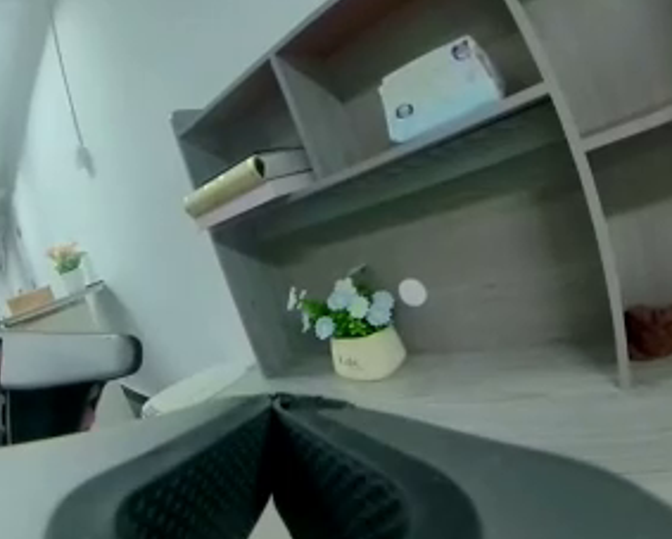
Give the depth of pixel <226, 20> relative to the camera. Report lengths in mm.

647 millimetres

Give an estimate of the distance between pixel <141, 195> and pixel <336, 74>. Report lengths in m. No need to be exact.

0.88 metres

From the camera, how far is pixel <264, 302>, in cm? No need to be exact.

77 centimetres

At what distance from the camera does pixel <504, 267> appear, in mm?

529 millimetres

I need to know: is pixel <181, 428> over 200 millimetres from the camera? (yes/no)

no

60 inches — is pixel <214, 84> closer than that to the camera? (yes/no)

yes

